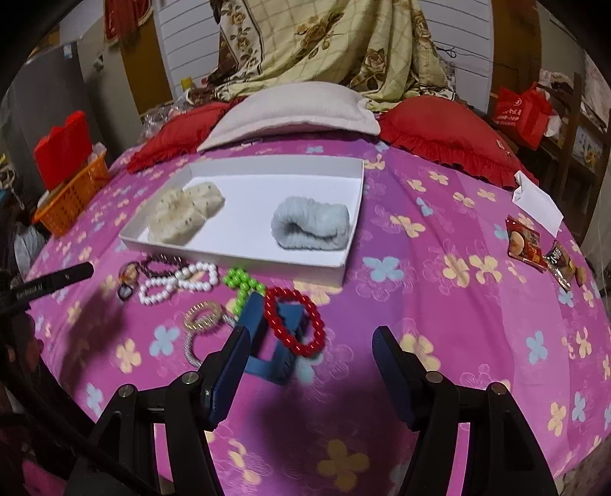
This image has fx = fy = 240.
<question>Assuming the pale blue fuzzy scrunchie and the blue plastic block at [277, 371] were identical in real size, which would cover fewer pixels, the pale blue fuzzy scrunchie or the blue plastic block at [277, 371]?</question>
<answer>the pale blue fuzzy scrunchie</answer>
<question>If the photo were a map with north at the top, would the blue plastic block at [277, 371] be north of the pale blue fuzzy scrunchie?</question>
<answer>no</answer>
<question>If this image loads line by line from the top down, which of the pale blue fuzzy scrunchie or the blue plastic block at [277, 371] appears on screen first?</question>
<answer>the pale blue fuzzy scrunchie</answer>
